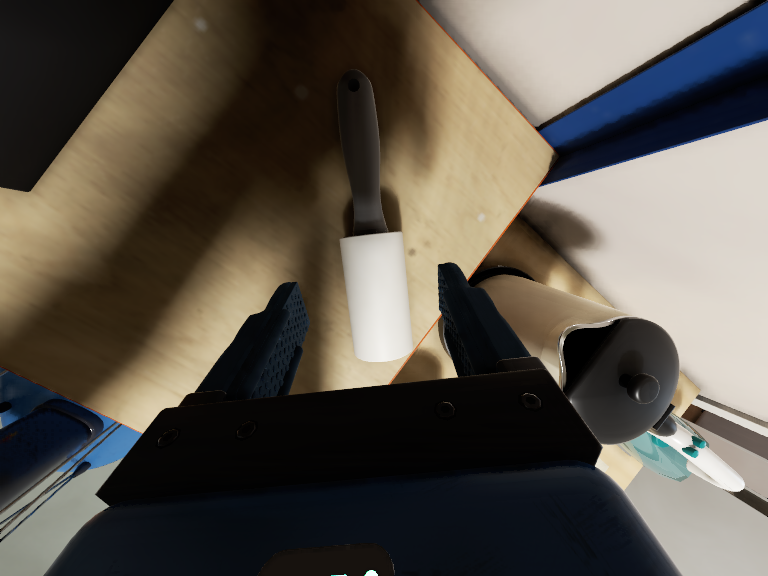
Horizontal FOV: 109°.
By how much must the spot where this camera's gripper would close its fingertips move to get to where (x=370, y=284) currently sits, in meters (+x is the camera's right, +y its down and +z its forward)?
(-0.003, -0.006, 0.054)

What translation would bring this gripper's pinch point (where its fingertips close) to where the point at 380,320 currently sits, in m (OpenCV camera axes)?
(0.005, 0.021, 0.058)

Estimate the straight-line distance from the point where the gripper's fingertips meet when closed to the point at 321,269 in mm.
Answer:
109

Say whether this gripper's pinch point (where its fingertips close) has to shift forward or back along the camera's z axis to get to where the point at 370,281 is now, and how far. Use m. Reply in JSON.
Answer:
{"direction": "forward", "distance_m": 0.054}

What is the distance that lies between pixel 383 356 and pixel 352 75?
0.688 feet

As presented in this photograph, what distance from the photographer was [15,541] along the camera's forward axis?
111.8 centimetres

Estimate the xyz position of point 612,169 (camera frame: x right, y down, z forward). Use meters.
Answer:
(0.217, -0.112, 0.260)

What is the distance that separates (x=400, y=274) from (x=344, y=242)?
0.05 metres

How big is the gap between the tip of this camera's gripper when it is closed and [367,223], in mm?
81

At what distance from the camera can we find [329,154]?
236 millimetres

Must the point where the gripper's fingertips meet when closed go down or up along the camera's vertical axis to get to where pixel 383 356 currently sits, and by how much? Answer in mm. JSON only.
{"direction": "down", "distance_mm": 50}

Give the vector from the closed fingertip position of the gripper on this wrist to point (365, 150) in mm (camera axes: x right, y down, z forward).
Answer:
(-6, -107, 52)

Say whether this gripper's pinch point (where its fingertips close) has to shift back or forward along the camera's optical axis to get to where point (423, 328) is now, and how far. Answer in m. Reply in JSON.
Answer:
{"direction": "forward", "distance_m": 0.121}

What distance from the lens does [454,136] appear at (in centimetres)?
25.2

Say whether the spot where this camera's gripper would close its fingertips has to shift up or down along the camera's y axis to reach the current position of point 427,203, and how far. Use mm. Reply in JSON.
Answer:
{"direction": "up", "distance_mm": 83}

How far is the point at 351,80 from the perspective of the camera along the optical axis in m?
0.20

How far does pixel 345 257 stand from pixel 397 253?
0.04m

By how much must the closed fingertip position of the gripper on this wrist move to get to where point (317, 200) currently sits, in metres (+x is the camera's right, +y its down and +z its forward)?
(-0.051, -0.080, 0.086)

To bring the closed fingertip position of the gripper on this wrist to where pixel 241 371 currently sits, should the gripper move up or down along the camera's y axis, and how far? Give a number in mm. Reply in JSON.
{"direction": "down", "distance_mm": 24}

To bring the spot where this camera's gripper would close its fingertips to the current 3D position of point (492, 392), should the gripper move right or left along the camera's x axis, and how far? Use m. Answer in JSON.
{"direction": "right", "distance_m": 0.031}
